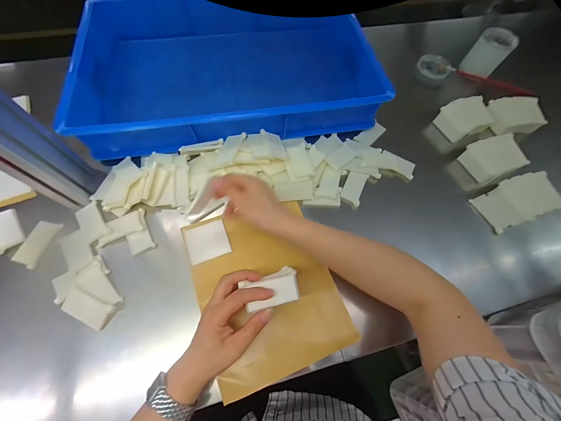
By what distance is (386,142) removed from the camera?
858 millimetres

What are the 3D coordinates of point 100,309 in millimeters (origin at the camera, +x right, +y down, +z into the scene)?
(-262, 144, 345)

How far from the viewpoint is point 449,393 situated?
213mm

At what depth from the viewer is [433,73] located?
0.642 meters

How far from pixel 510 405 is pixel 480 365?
0.100ft

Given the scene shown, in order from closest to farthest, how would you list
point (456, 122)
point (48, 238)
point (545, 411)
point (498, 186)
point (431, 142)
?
point (545, 411) → point (48, 238) → point (498, 186) → point (456, 122) → point (431, 142)

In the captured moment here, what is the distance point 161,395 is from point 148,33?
760 millimetres

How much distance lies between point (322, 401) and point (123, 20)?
0.897m

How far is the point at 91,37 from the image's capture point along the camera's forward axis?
48.4cm

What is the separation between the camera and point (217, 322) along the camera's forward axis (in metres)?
0.285

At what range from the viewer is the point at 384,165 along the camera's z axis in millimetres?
483

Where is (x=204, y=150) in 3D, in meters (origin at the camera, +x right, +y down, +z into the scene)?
(-0.145, -0.115, 0.452)

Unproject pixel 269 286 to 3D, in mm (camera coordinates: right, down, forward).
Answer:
(-15, 100, 314)

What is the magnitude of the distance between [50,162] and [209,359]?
377 mm

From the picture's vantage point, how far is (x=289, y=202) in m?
0.431

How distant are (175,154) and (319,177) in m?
0.279

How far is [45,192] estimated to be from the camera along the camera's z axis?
1.222 ft

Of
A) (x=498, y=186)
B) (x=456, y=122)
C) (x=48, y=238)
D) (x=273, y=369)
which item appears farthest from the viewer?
(x=456, y=122)

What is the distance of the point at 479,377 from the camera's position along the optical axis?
205mm

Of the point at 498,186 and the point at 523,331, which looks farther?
the point at 498,186

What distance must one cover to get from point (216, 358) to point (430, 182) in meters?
0.596

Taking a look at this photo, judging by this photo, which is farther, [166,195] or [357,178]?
[357,178]
